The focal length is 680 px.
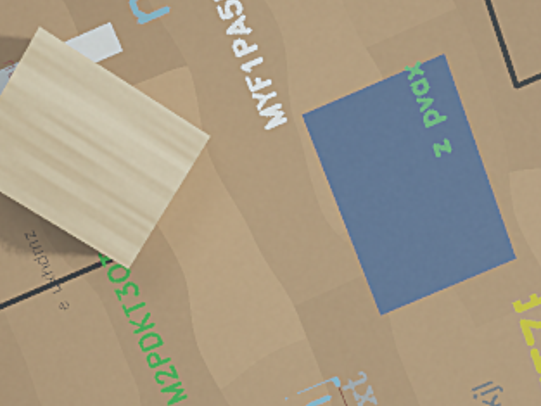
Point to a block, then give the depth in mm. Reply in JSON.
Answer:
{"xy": [83, 149], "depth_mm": 212}

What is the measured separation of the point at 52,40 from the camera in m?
0.209

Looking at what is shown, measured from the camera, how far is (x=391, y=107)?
0.815 feet

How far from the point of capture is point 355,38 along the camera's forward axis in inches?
9.66

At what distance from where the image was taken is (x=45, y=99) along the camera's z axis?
21.0 cm
